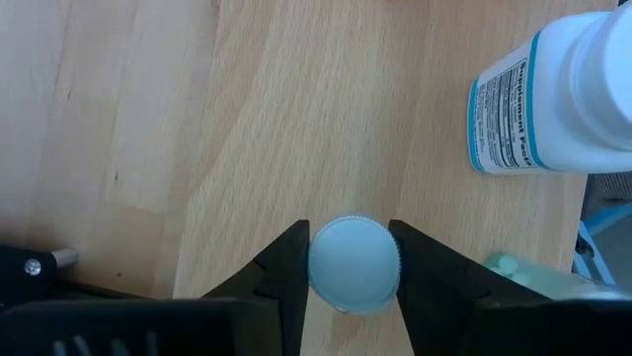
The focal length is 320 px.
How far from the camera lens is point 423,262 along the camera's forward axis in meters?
0.073

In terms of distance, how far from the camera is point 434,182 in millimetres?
160

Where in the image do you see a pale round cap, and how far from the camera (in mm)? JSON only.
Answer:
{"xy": [354, 264], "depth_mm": 89}

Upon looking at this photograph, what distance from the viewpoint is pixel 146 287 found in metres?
0.214

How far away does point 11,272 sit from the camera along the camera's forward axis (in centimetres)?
19.4

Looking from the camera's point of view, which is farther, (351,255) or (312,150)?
(312,150)

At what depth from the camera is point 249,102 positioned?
0.165 metres

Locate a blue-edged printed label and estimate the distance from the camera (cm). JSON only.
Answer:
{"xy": [505, 116], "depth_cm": 12.1}

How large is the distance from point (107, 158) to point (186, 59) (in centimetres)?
8.6

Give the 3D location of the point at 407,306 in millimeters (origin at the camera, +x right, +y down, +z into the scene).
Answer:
(23, 33, 83)

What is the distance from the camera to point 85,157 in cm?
21.7

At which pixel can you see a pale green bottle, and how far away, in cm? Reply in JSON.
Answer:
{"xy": [523, 272], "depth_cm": 15.0}

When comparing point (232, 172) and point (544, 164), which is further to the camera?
point (232, 172)

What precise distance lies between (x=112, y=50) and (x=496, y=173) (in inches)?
9.82

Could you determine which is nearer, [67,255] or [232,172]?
[232,172]

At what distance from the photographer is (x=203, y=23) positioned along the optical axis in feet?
0.699

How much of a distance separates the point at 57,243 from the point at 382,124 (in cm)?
23.1

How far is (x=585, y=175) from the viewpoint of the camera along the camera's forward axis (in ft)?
0.512

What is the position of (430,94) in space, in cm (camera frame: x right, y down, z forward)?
(5.6, -4.3, 16.0)
